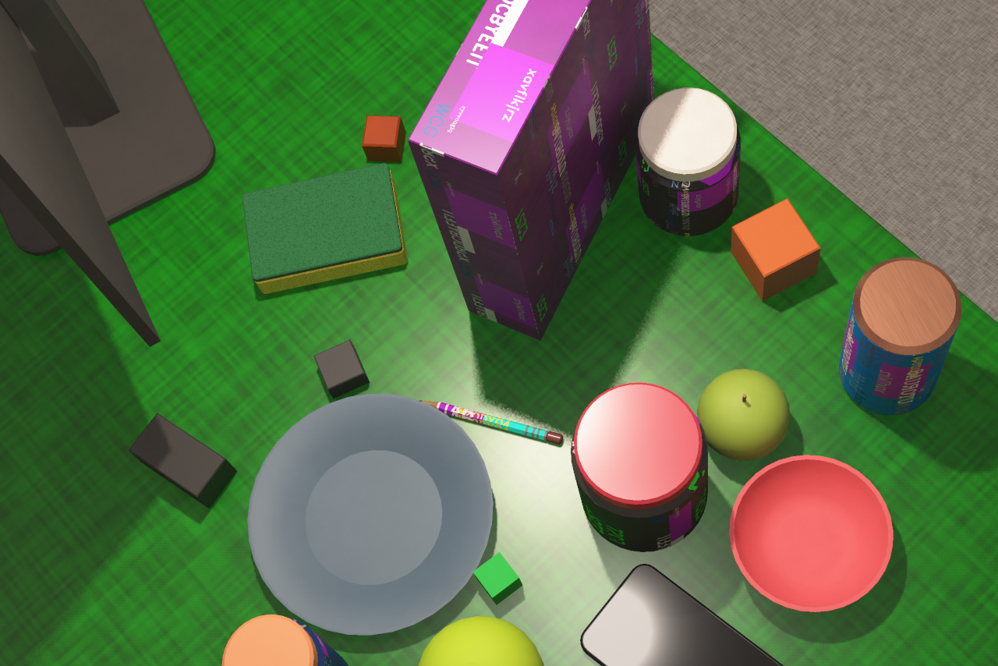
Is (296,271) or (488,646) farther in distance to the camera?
(296,271)

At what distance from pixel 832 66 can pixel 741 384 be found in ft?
3.354

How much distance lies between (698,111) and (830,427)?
9.19 inches

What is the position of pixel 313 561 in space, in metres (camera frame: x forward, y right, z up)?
(1.088, -0.127, -0.156)

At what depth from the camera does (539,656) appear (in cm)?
100.5

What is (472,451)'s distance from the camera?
42.93 inches

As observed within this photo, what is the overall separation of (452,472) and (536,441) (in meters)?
0.063

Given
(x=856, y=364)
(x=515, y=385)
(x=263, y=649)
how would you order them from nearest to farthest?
(x=263, y=649)
(x=856, y=364)
(x=515, y=385)

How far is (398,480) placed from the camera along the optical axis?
1.104 meters

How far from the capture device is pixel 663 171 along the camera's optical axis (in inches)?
42.10

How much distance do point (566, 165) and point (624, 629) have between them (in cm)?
30.6

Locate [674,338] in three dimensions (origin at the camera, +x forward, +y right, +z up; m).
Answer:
(1.123, 0.124, -0.004)

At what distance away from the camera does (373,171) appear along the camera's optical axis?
3.839 ft

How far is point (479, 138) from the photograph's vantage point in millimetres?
910

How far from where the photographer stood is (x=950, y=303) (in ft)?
3.212

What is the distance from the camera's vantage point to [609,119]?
107.5cm

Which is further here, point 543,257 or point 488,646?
point 543,257
